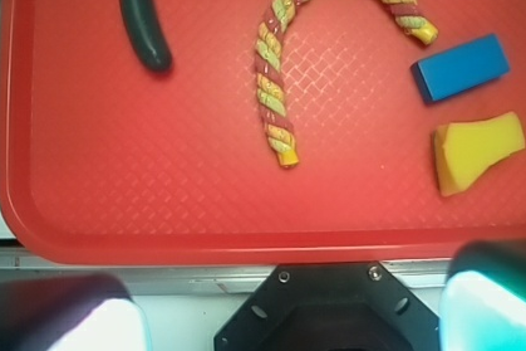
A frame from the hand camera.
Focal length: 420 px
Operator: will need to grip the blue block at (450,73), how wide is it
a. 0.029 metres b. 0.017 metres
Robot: a. 0.029 metres
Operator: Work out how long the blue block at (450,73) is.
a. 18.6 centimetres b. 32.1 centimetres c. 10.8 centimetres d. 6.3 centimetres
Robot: d. 6.3 centimetres
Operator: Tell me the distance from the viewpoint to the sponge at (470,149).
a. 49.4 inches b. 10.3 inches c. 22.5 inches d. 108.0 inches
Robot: b. 10.3 inches
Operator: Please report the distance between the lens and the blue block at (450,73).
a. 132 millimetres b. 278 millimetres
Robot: b. 278 millimetres
